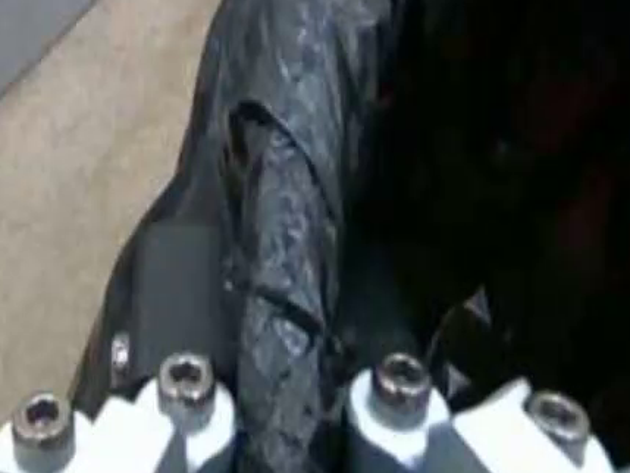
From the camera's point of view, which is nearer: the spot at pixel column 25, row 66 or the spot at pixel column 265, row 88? spot at pixel column 265, row 88
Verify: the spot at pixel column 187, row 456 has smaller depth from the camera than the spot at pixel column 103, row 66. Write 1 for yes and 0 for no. 1
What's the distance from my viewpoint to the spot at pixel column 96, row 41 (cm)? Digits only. 70.3
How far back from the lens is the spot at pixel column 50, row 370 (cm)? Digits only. 52.2
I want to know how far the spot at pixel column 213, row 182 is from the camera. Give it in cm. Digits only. 12.6
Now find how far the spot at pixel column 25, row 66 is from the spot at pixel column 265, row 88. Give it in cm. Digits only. 60.4
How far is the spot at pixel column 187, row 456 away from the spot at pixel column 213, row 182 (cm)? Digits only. 4.3
